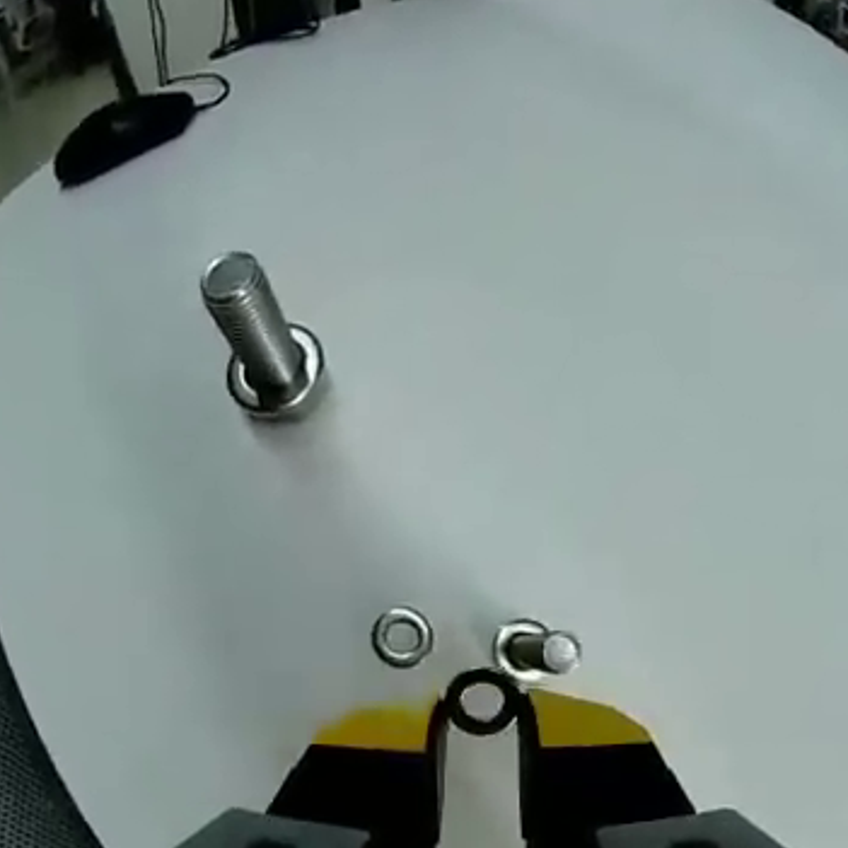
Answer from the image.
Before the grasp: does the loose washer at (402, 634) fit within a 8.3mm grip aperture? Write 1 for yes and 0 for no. 0
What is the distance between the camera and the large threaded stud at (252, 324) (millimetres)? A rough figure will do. 136mm.
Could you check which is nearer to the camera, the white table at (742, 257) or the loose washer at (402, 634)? The loose washer.
